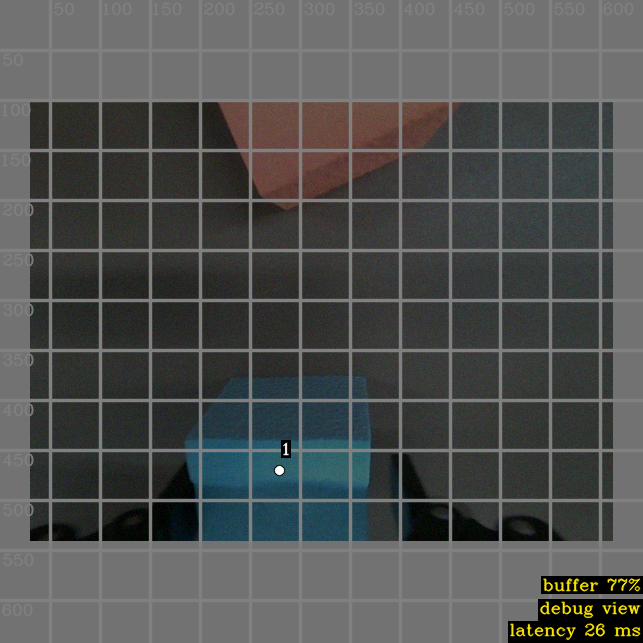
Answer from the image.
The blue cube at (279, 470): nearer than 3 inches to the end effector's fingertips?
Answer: Yes.
